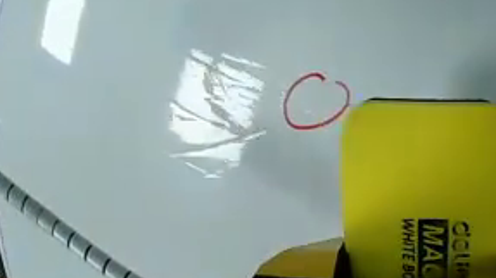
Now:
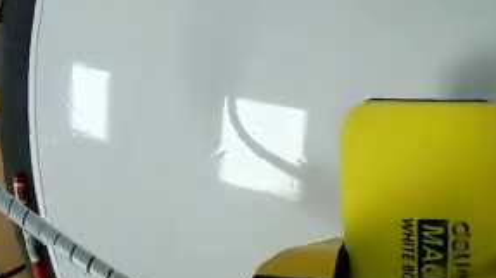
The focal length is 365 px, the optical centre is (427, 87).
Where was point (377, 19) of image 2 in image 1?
[217, 154]
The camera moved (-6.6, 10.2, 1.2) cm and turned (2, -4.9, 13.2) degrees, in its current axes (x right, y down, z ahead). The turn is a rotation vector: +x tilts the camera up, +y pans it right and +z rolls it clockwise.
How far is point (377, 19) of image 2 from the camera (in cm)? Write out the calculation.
Match in image 1: (217, 154)
Lens distortion: too large to triangulate
Depth by eye ≈ 17.5 cm
